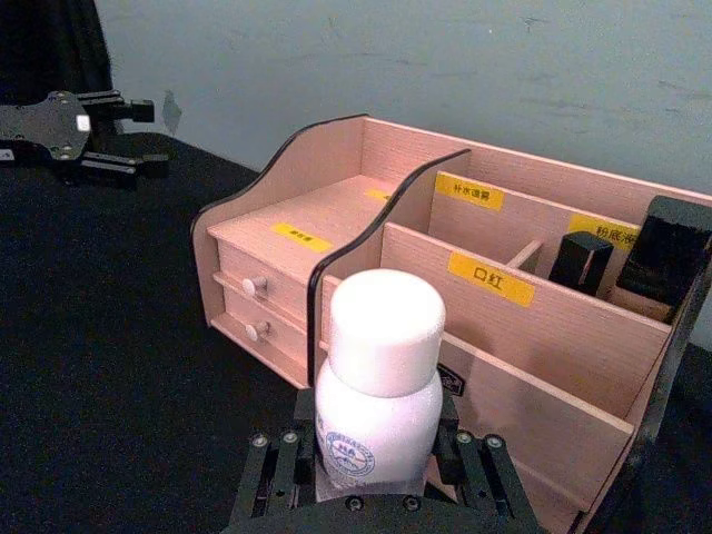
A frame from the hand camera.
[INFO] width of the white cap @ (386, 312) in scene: 3.0 centimeters
